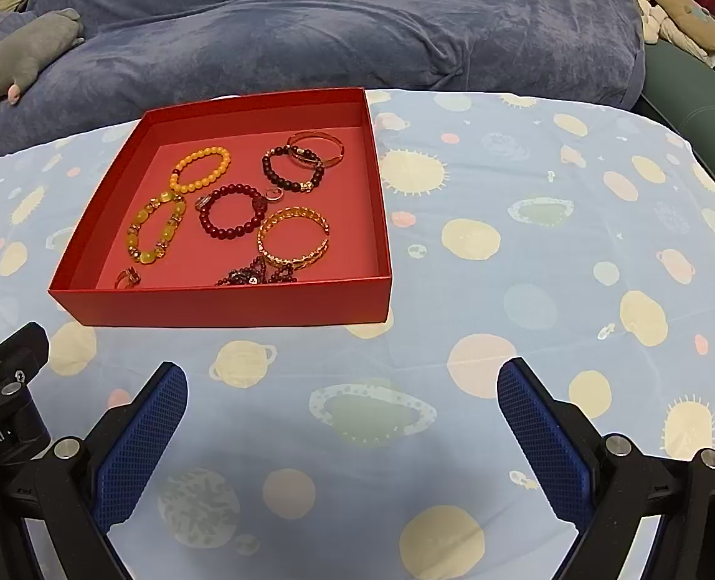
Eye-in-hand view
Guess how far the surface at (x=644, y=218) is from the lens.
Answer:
approximately 31.1 centimetres
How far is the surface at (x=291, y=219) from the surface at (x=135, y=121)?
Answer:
approximately 32.3 centimetres
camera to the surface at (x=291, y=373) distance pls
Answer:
approximately 23.5 centimetres
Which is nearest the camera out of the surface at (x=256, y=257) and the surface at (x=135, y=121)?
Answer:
the surface at (x=256, y=257)
